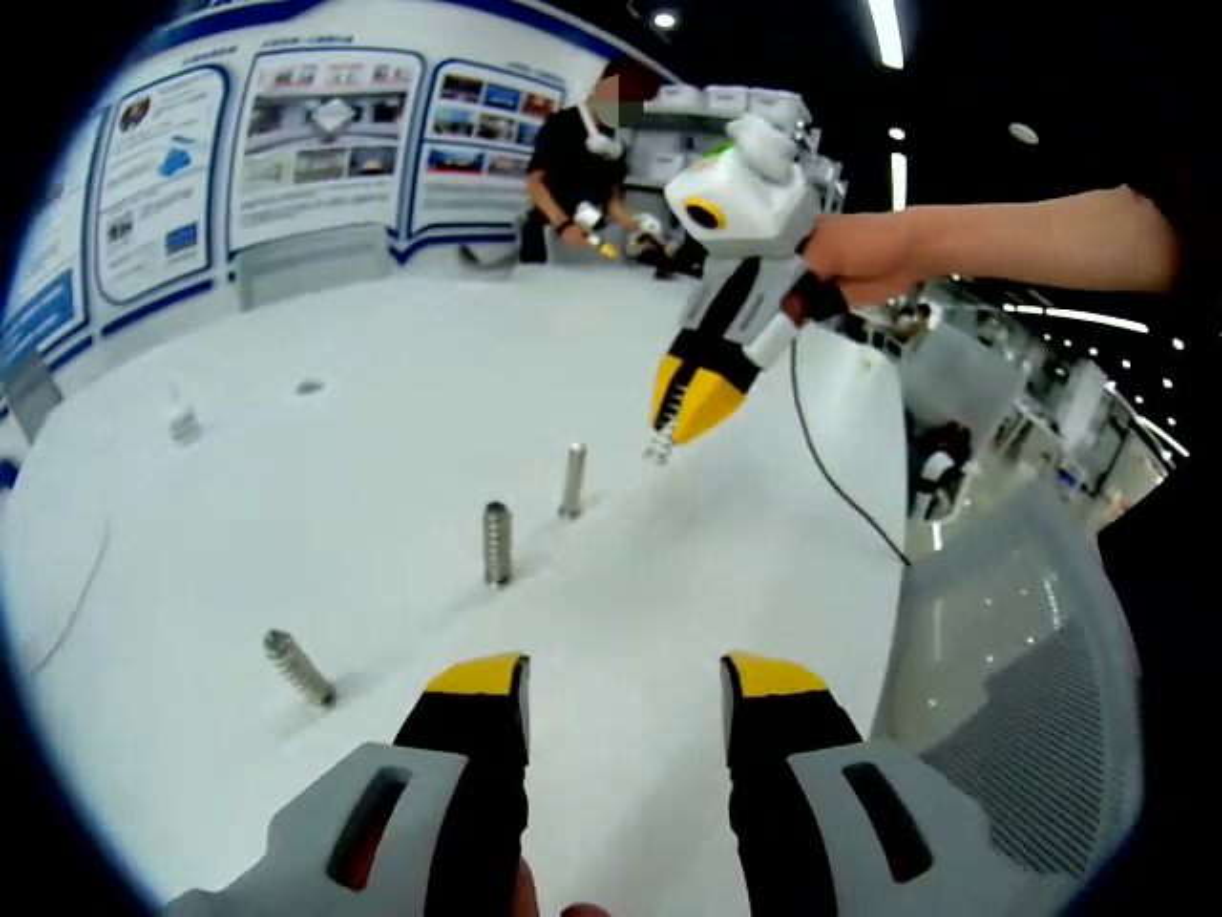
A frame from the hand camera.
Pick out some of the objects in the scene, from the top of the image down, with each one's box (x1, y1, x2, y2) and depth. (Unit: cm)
- white box: [643, 153, 687, 181]; 207.9 cm
- silver metal bolt: [559, 443, 588, 520]; 27.6 cm

